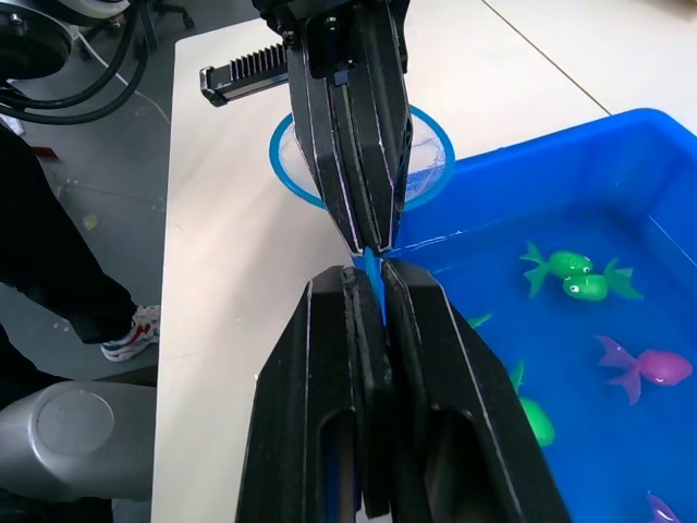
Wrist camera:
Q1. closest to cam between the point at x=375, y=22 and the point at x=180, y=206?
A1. The point at x=375, y=22.

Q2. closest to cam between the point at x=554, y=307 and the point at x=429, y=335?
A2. The point at x=429, y=335.

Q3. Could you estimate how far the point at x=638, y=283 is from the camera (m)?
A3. 0.240 meters.

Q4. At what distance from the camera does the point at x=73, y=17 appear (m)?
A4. 0.240 meters.

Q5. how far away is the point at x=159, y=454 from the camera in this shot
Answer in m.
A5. 0.240 meters.

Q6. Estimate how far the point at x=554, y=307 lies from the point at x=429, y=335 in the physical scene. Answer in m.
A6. 0.201 meters.

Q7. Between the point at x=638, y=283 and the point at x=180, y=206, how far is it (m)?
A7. 0.353 meters.

